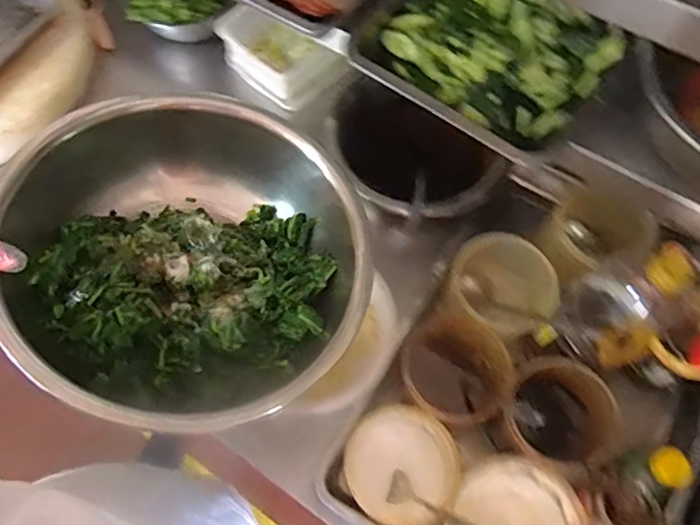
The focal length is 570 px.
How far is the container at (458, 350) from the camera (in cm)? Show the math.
Endpoints: (400, 370), (515, 370)
Physical span ≈ 14.9 cm
Span in pixels = 515 - 400 = 115 px
Depth = focal length × physical span / span in pixels = 570 × 14.9 / 115 = 73.9 cm
